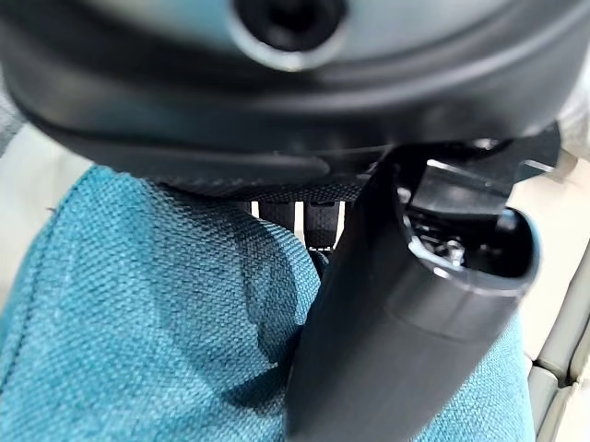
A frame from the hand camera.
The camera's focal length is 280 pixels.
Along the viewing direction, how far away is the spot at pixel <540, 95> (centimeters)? About 5.4 cm from the camera.
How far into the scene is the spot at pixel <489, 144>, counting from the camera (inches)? The spot at pixel <489, 144> sits about 2.5 in away.
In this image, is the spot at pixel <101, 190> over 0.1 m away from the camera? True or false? False
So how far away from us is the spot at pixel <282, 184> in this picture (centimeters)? The spot at pixel <282, 184> sits about 8.1 cm away.
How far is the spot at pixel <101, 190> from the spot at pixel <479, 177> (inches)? Around 3.9 in.
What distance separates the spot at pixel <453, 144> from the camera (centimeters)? Roughly 6.2 cm.
